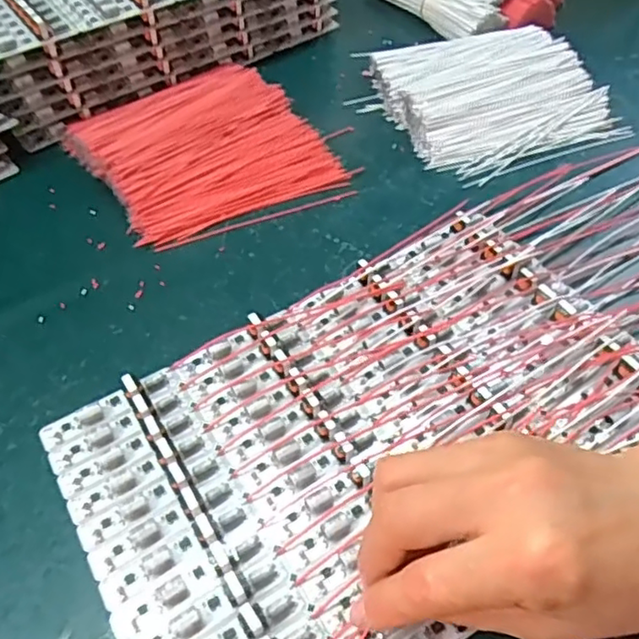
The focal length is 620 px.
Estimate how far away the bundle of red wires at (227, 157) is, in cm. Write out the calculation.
Edges: (64, 139), (353, 174)
True span ≈ 21.0 cm
Span in the image = √((353 − 64)² + (174 − 139)²) = 291 px
Distance = focal length × true span / span in the image = 620 × 21.0 / 291 = 44.7 cm
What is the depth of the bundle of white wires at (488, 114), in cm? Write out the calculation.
Edges: (346, 105), (584, 67)
True span ≈ 18.5 cm
Span in the image = √((584 − 346)² + (105 − 67)²) = 241 px
Distance = focal length × true span / span in the image = 620 × 18.5 / 241 = 47.6 cm
